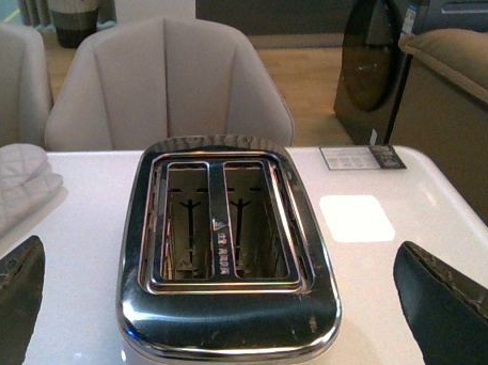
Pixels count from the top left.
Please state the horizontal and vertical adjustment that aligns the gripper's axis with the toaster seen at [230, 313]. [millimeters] You'd move 21 mm right and 152 mm down.
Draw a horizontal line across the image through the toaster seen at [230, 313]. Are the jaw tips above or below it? In the image, the jaw tips are above the toaster seen at [230, 313].
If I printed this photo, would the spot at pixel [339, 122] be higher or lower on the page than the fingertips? In the photo, the spot at pixel [339, 122] appears higher than the fingertips.
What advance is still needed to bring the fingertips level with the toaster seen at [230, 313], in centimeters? 11.0 cm more.
